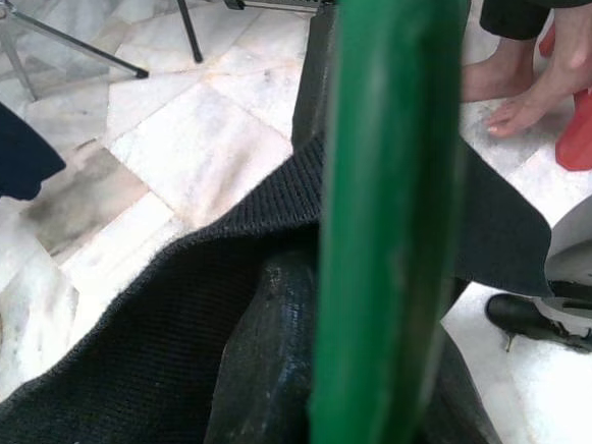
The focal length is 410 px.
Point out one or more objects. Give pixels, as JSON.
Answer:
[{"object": "green hanger", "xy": [376, 241]}]

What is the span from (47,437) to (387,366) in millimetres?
79

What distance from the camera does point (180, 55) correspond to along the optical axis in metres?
1.169

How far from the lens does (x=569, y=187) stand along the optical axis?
794 millimetres

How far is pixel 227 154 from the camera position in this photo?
101.2cm

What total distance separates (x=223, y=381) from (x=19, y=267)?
3.978 feet

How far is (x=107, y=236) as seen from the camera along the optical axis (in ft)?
3.334

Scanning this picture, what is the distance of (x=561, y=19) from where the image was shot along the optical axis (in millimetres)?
669

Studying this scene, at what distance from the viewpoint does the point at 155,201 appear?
1.017m

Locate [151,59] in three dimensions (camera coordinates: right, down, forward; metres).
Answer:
(-0.420, -0.471, 1.194)

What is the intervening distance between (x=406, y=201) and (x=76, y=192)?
1.193 m

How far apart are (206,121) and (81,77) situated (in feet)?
1.633

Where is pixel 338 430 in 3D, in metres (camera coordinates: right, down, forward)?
(0.007, 0.034, 0.066)

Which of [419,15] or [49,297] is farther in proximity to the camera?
[49,297]

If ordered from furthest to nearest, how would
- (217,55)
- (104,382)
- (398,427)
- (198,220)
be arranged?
(217,55) → (198,220) → (104,382) → (398,427)

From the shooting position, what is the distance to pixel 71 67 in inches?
50.38

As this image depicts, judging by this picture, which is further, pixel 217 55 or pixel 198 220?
pixel 217 55

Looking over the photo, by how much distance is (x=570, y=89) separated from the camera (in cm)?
71.4
